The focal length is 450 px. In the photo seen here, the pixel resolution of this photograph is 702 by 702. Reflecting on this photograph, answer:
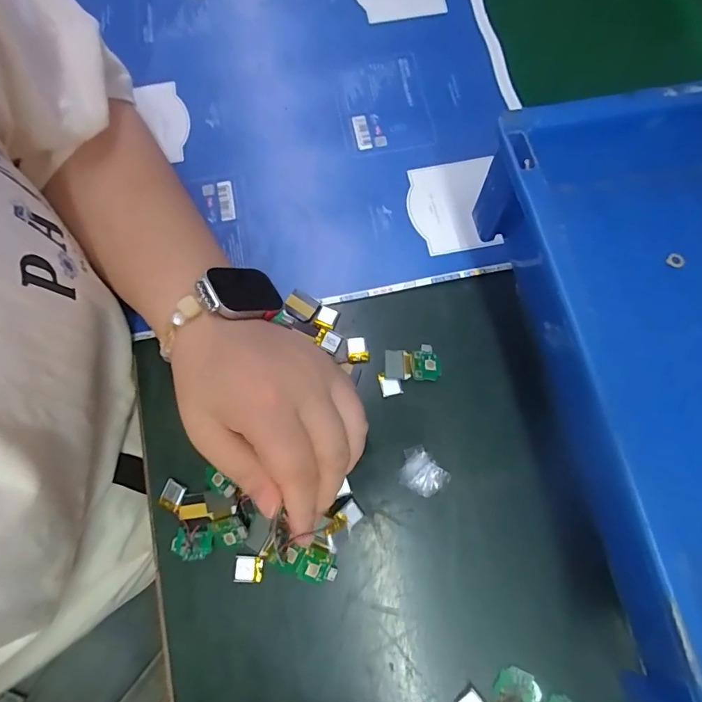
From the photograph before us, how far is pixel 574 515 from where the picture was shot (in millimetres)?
278

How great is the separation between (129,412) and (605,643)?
0.357 m

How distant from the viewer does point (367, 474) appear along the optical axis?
0.295m

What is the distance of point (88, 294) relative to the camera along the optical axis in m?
0.250

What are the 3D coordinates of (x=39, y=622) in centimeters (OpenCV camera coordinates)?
(-18.2, 15.8, 26.5)

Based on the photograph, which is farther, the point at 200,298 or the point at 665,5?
the point at 665,5

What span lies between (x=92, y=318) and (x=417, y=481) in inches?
8.64

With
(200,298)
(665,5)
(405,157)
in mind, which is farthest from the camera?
(665,5)

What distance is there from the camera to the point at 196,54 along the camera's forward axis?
391mm

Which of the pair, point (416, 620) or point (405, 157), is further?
point (405, 157)

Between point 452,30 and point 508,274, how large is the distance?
0.240 m

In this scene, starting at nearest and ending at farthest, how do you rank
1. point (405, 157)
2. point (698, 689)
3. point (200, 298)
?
point (698, 689), point (200, 298), point (405, 157)

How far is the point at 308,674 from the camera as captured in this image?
0.269m

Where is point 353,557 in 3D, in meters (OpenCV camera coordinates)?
(0.002, 0.131, 0.284)

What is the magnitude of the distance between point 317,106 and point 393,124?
0.065 m

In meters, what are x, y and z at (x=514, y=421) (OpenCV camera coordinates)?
(0.107, 0.046, 0.292)

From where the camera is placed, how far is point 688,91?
0.740 ft

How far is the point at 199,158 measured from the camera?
14.27 inches

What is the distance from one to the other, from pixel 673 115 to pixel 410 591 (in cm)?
30.6

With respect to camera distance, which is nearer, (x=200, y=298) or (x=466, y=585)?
(x=200, y=298)

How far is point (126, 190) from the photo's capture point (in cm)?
27.7

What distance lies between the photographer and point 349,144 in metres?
0.365

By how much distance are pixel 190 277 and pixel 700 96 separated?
0.969 feet
